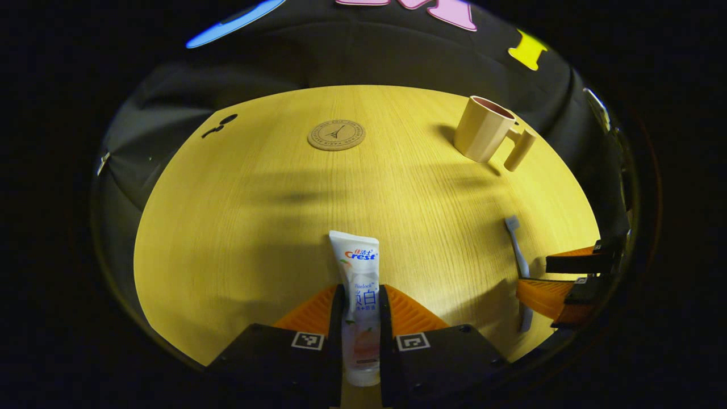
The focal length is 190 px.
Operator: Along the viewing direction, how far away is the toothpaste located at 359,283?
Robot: 4.8 in
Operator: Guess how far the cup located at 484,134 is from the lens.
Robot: 7.8 in
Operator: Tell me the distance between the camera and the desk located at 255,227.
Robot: 6.9 in
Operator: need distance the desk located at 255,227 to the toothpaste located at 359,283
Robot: 5.3 in
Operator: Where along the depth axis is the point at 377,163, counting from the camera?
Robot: 9.1 in
